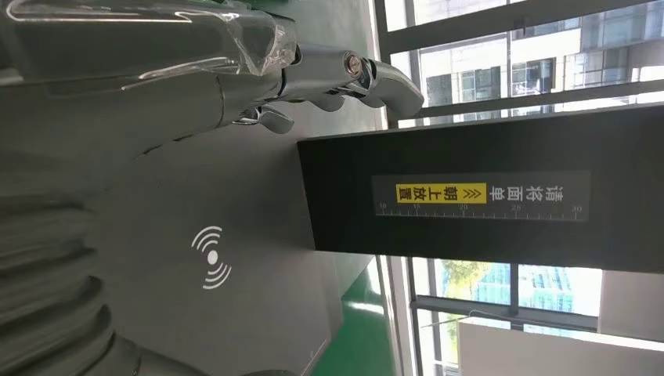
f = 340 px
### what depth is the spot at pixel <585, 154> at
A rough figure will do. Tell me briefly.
Around 27 centimeters.

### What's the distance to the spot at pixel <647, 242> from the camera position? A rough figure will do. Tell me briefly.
27 centimeters, roughly.

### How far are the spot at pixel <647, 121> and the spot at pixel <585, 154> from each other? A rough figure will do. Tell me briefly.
Straight line: 4 centimeters.

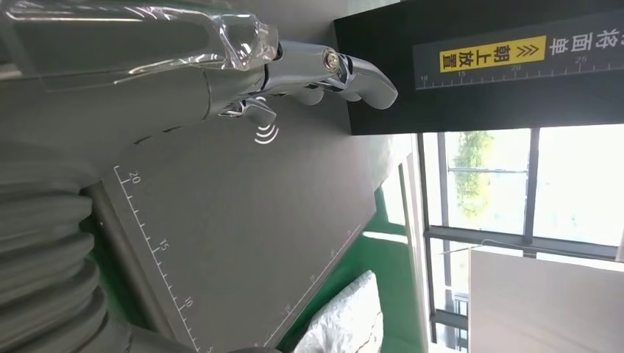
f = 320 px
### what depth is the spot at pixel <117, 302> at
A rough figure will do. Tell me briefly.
Around 18 centimeters.

